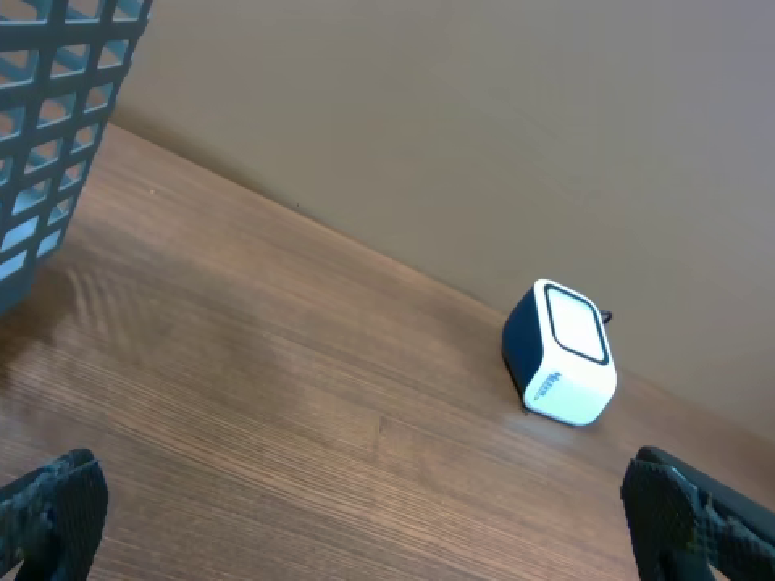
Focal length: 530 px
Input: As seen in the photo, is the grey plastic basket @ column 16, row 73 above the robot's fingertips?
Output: Yes.
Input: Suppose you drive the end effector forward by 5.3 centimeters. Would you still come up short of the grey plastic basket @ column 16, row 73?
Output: Yes
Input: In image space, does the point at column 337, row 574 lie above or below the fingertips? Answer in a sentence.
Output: In the camera image, the point at column 337, row 574 is below the fingertips.
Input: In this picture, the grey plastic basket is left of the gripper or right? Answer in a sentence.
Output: In the photo, the grey plastic basket is found to the left of the gripper.
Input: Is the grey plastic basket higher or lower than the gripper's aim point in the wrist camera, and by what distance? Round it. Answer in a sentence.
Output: According to the wrist camera, the grey plastic basket sits relative to the claw's center line at 6 centimeters up.
